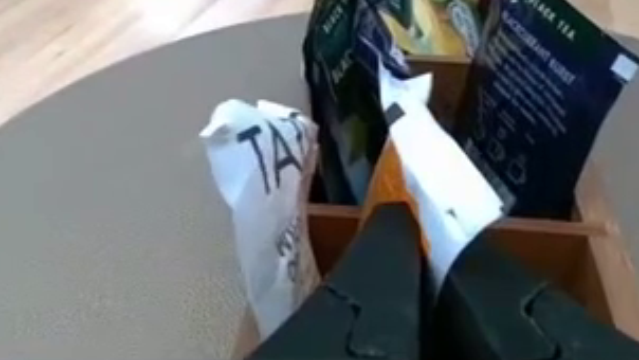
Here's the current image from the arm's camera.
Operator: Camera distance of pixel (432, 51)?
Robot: 22.4 cm
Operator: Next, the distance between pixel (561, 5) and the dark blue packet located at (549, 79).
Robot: 1.8 cm
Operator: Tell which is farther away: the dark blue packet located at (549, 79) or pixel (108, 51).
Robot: pixel (108, 51)
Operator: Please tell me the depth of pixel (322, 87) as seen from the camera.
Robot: 15.7 cm
